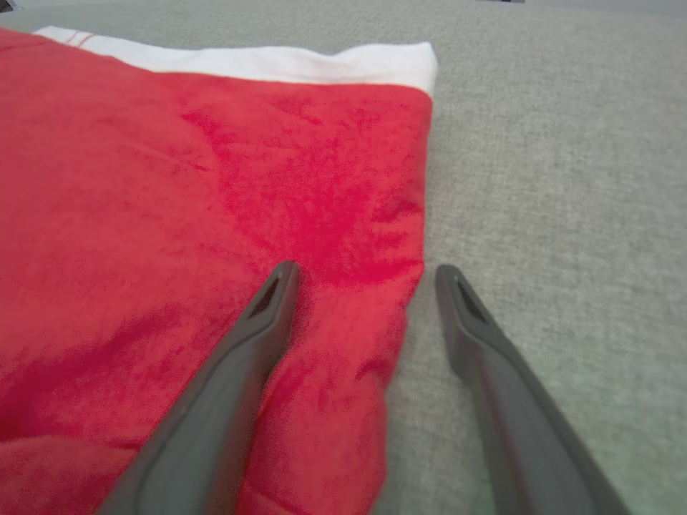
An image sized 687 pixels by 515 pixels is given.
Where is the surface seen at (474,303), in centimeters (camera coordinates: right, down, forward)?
(3.3, 1.1, 8.6)

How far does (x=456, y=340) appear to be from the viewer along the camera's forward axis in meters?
0.081

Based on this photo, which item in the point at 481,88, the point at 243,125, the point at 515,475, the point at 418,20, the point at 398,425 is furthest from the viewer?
the point at 418,20

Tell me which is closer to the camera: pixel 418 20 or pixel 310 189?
pixel 310 189

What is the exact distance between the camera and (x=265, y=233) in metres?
0.109

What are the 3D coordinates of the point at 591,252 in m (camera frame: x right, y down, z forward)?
(0.071, -0.002, 0.095)

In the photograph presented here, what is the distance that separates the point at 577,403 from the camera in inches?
2.98

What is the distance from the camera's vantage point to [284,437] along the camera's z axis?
0.248 feet

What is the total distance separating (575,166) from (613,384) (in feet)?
0.240

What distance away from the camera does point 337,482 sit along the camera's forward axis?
70 millimetres

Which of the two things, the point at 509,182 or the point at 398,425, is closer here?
the point at 398,425

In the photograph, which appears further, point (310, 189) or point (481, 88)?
point (481, 88)

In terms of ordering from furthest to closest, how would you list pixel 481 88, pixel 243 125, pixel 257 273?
pixel 481 88
pixel 243 125
pixel 257 273

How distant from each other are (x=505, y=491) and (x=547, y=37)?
0.205 meters

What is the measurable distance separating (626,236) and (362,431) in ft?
0.304

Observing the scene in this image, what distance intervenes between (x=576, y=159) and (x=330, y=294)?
0.097 meters

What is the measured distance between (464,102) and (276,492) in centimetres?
14.6

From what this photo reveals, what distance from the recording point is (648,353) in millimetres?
78

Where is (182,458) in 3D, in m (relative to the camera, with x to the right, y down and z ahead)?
(-0.026, 0.033, 0.059)

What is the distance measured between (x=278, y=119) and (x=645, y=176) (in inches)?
4.93

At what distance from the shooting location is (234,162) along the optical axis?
0.120 meters

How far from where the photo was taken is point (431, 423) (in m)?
0.079

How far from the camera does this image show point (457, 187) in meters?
0.115
